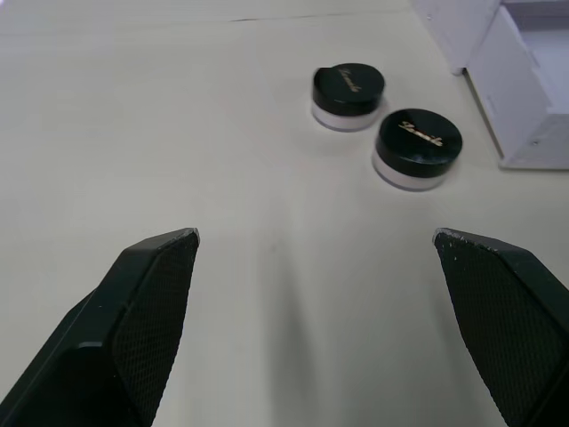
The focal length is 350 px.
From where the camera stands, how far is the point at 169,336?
0.076 meters

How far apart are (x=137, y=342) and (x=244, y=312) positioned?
12.3cm

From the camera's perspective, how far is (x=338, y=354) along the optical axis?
170 mm

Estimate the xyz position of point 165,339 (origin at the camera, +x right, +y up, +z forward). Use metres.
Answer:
(-0.025, -0.027, 0.074)

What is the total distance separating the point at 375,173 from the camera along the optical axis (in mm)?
237

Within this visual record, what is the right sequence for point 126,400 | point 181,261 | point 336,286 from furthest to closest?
point 336,286
point 181,261
point 126,400

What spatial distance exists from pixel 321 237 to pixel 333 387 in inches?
3.18

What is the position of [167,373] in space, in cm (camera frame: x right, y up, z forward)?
(-2.5, -3.5, 7.6)

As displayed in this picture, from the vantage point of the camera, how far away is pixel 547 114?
0.197 meters

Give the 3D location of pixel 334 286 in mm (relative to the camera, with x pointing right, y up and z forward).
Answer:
(27, -39, 190)

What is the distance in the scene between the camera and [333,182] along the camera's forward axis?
23.3 centimetres

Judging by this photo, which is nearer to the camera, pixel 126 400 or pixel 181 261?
pixel 126 400

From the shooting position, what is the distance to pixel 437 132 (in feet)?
0.734

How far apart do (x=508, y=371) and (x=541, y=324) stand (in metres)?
0.014

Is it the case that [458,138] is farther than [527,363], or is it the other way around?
[458,138]

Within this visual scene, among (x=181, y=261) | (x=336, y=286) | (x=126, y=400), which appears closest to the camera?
(x=126, y=400)

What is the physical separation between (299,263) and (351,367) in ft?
0.198

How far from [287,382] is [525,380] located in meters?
0.119

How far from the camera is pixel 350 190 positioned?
0.749 ft

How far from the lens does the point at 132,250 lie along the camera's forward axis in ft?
0.244

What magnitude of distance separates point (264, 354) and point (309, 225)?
0.259 ft

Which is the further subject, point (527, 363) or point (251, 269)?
point (251, 269)

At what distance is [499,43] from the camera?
246 mm
